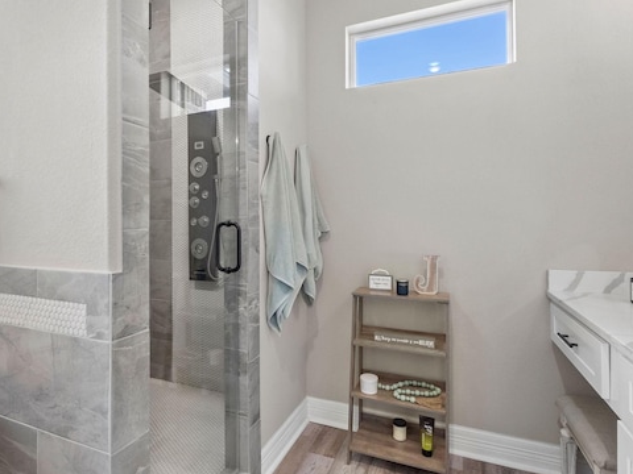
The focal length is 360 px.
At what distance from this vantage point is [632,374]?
3.54 feet

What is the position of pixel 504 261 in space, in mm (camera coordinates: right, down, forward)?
(980, 125, 1948)

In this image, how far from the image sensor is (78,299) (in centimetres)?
100

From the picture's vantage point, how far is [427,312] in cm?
209

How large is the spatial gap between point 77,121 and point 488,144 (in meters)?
1.89

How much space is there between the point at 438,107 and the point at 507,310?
1.16 meters

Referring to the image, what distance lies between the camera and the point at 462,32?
2.09 meters

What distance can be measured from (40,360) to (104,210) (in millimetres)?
540

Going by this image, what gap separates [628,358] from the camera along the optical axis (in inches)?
43.4

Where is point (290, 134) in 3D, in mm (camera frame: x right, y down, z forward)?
(-160, -608, 2083)

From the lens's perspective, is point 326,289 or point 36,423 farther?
point 326,289

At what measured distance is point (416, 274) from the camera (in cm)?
210

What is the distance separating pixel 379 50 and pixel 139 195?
5.98ft

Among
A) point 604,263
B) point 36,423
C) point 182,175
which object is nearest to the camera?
point 36,423

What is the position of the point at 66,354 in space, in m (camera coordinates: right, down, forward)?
(-0.75, 0.35, 1.02)

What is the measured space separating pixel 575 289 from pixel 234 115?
6.10 feet

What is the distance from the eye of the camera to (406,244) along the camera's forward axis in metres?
2.11

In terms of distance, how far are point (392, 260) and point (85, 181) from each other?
5.35 feet

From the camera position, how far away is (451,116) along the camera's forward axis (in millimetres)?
2008

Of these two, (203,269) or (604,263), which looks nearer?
(203,269)

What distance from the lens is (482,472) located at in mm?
1899

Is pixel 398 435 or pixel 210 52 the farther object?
pixel 398 435

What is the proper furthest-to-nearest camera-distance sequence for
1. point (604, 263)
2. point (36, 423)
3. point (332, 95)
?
1. point (332, 95)
2. point (604, 263)
3. point (36, 423)
